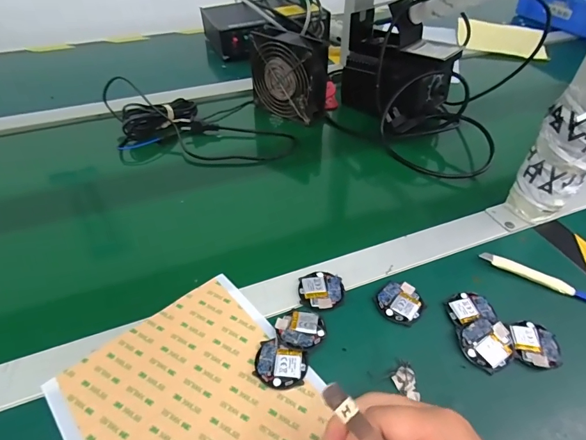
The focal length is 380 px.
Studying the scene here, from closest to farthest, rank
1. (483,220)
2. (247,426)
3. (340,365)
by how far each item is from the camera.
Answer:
(247,426), (340,365), (483,220)

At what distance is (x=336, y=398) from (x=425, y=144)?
50.9 centimetres

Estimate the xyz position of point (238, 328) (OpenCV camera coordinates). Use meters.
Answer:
(-0.049, 0.098, 0.341)

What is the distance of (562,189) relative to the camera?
404 millimetres

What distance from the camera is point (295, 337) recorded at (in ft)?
1.058

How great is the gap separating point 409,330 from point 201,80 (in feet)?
2.685

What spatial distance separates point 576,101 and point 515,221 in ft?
0.466

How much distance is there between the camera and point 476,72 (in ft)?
2.757

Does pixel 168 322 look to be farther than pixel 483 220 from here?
No

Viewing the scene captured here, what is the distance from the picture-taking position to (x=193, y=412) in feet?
0.952

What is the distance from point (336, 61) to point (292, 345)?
629 millimetres

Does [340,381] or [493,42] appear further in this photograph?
[493,42]

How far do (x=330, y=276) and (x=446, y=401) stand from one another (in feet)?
0.471

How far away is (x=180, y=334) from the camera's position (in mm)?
335

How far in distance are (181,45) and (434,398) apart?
90.8 centimetres

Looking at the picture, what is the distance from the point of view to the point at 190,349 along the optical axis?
12.83 inches

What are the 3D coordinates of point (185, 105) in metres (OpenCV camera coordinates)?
(-0.174, -0.186, 0.614)

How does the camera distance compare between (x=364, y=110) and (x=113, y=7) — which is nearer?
(x=364, y=110)

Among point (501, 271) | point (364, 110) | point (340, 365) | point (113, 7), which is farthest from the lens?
point (113, 7)

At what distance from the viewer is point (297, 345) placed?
1.042 ft

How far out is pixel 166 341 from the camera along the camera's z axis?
33.1 centimetres

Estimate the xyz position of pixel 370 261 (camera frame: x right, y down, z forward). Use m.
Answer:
(0.083, 0.045, 0.402)

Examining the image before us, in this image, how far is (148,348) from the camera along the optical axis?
326 millimetres
